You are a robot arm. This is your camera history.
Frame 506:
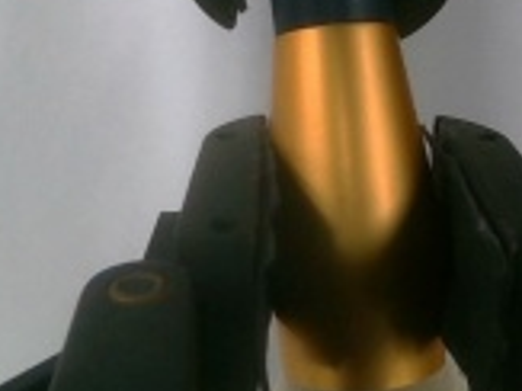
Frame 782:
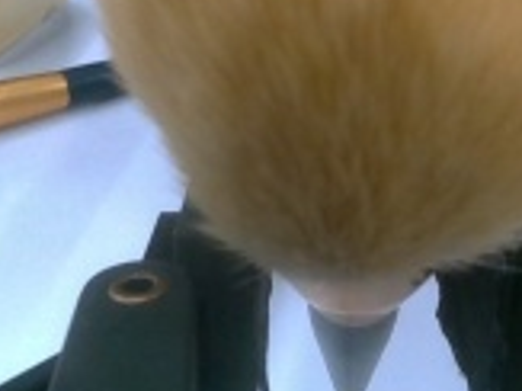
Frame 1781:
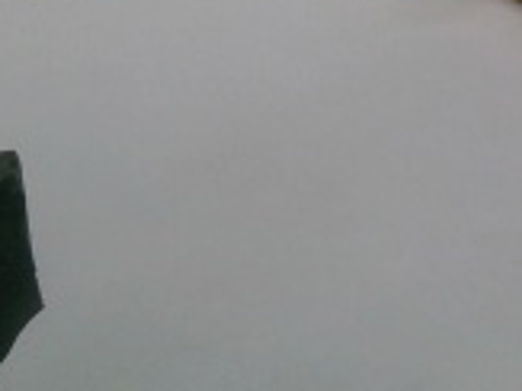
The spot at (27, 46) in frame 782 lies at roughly 33 cm from the camera.
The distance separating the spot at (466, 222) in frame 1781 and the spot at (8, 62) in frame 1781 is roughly 23 cm.
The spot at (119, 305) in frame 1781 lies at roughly 23 cm from the camera.
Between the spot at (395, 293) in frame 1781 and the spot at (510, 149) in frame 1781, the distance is 11 cm.
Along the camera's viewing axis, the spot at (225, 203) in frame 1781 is 27 cm out.
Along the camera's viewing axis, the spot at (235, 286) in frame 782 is 8 cm out.
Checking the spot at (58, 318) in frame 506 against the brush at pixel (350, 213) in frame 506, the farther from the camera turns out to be the spot at (58, 318) in frame 506.
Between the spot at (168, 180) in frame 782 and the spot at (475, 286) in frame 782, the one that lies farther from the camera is the spot at (168, 180) in frame 782.
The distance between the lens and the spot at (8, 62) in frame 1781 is 34 cm.
